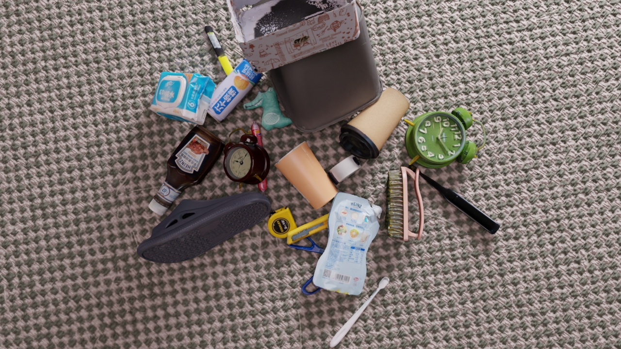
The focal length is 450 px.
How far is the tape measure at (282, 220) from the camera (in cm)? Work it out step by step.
Edges: (275, 210), (286, 237)
True size across the view ≈ 5.9 cm
Apparent size = sqrt((286 - 275)^2 + (237 - 210)^2) = 29 px
Depth = focal length * true size / apparent size = 450 * 5.9 / 29 = 91.6 cm
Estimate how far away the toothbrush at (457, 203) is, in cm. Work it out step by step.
Edges: (419, 172), (497, 230)
True size across the view ≈ 19.4 cm
Apparent size = sqrt((497 - 419)^2 + (230 - 172)^2) = 97 px
Depth = focal length * true size / apparent size = 450 * 19.4 / 97 = 90.0 cm
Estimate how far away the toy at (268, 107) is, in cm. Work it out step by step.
Edges: (260, 91), (280, 128)
True size across the view ≈ 8.6 cm
Apparent size = sqrt((280 - 260)^2 + (128 - 91)^2) = 42 px
Depth = focal length * true size / apparent size = 450 * 8.6 / 42 = 92.1 cm
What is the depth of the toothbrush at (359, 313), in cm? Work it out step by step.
Edges: (388, 277), (330, 347)
True size across the view ≈ 18.1 cm
Apparent size = sqrt((388 - 330)^2 + (347 - 277)^2) = 91 px
Depth = focal length * true size / apparent size = 450 * 18.1 / 91 = 89.5 cm
